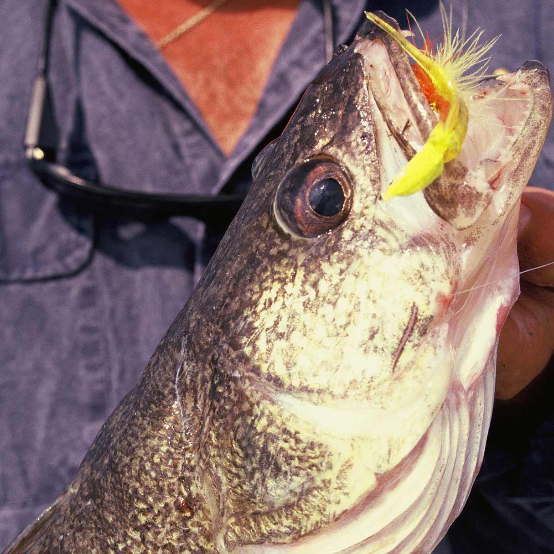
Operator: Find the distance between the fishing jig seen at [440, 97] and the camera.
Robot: 24.1 centimetres
